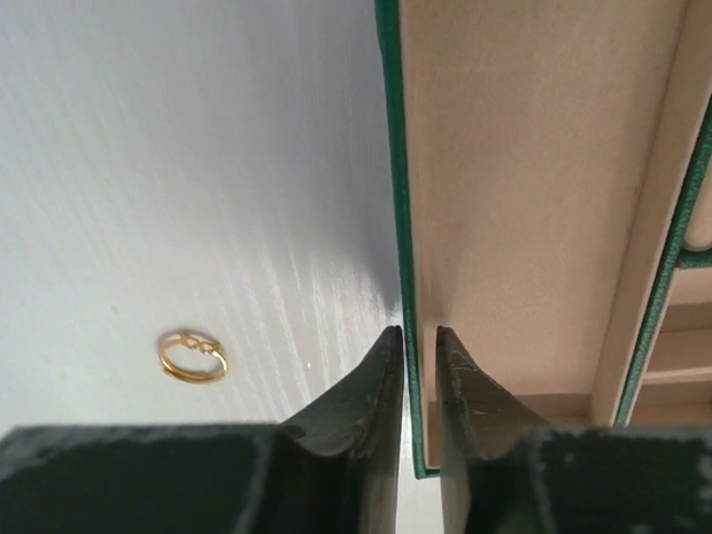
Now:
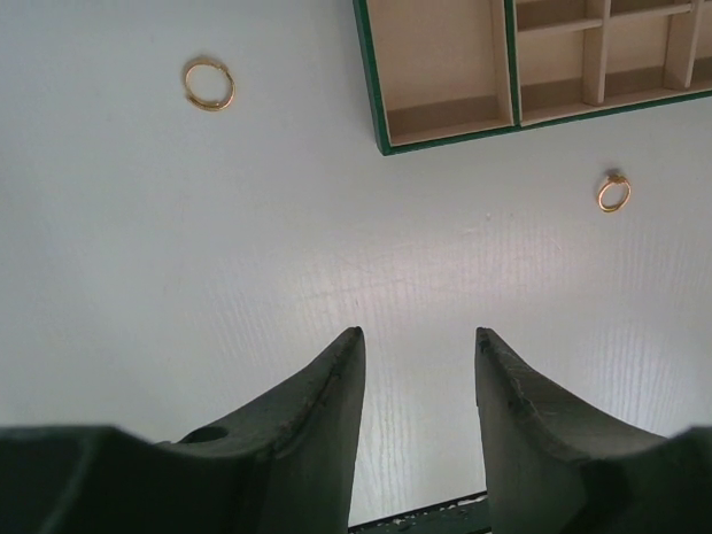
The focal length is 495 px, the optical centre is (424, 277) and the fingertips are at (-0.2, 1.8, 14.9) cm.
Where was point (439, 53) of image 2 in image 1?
[520, 351]
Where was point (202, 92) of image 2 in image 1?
[182, 361]
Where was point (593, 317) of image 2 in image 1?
out of view
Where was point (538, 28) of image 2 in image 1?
[674, 369]
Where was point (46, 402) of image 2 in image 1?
out of view
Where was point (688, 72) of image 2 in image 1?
out of view
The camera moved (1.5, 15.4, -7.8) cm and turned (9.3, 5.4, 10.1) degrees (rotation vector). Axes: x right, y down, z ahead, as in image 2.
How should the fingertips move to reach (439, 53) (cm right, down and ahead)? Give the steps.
Match in image 1: (520, 351)
Lens distortion: small
With the camera's turn undone = (520, 351) rotated by (-9.3, -5.4, -10.1) degrees = (494, 419)
Parallax in y = 419 - 53 = 366 px
Pixels from centre = 419 - 277 = 142 px
Depth = (focal length * move down - pixels from centre * move ahead) / parallax = (495 * 15.4 - 142 * (-7.8)) / 366 = (7623 - (-1107.6)) / 366 = 8730.6 / 366 = 23.9 cm
Right of the camera = (x - centre x) * depth / focal length = (439 - 424) * 23.9 / 495 = 0.7 cm
Down from the camera = (y - centre y) * depth / focal length = (53 - 277) * 23.9 / 495 = -10.8 cm
From the fingertips = (right, down, depth) - fingertips = (0.7, -10.8, 23.9) - (-0.2, 1.8, 14.9) = (0.9, -12.6, 9.0) cm
Between the fingers? no
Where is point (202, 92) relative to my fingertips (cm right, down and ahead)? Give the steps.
Match in image 1: (182, 361)
Lens distortion: small
With the camera's turn undone = (182, 361) rotated by (-9.3, -5.4, -10.1) degrees = (135, 504)
Parallax in y = 504 - 92 = 412 px
Pixels from centre = 504 - 277 = 227 px
Depth = (focal length * move down - pixels from centre * move ahead) / parallax = (495 * 15.4 - 227 * (-7.8)) / 412 = (7623 - (-1770.6)) / 412 = 9393.6 / 412 = 22.8 cm
Right of the camera = (x - centre x) * depth / focal length = (202 - 424) * 22.8 / 495 = -10.2 cm
Down from the camera = (y - centre y) * depth / focal length = (92 - 277) * 22.8 / 495 = -8.5 cm
From the fingertips = (right, down, depth) - fingertips = (-10.2, -8.5, 22.8) - (-0.2, 1.8, 14.9) = (-10.0, -10.3, 7.9) cm
Between the fingers? no
